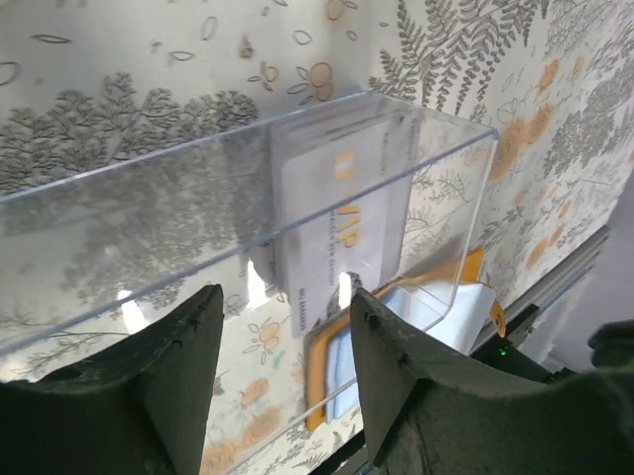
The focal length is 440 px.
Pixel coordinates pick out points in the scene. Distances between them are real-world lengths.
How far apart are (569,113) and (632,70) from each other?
0.111 m

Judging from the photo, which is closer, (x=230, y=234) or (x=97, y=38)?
(x=97, y=38)

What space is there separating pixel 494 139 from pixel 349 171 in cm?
17.8

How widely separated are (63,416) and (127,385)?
18 mm

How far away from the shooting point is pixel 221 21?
0.449 ft

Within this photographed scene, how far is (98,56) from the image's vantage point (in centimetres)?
11.8

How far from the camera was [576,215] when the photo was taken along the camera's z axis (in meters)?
0.526

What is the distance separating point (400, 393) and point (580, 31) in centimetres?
32.8

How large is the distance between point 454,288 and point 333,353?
0.099 meters

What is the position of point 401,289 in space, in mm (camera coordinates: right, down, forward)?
(56, 35, 298)

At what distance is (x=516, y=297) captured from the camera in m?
0.525

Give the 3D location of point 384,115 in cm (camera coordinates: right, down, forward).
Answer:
(2.6, -4.7, 17.2)

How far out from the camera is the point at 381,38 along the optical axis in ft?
0.614

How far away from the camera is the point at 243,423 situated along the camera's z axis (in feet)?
0.852

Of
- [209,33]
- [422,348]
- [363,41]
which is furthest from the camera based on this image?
[363,41]

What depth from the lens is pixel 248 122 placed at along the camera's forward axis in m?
0.161

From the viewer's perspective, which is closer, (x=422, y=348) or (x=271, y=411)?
(x=422, y=348)

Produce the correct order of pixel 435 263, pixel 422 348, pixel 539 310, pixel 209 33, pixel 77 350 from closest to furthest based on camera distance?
pixel 422 348
pixel 209 33
pixel 77 350
pixel 435 263
pixel 539 310

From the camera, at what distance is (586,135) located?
418 mm

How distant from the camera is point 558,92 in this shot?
1.084 feet

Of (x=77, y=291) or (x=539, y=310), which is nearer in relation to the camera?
(x=77, y=291)

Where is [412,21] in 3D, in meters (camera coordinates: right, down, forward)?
(0.042, -0.095, 0.194)

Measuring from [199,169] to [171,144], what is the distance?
0.015 meters
